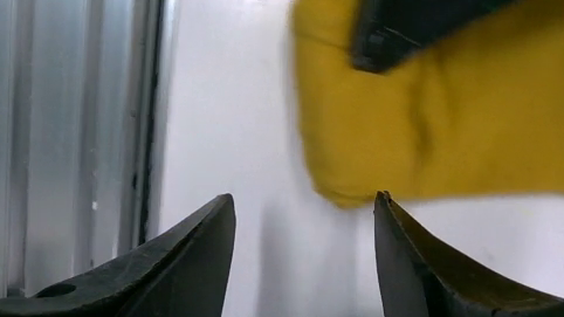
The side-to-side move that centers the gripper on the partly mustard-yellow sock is 95 mm to the right.
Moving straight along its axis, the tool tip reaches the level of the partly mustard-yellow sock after 47 mm.
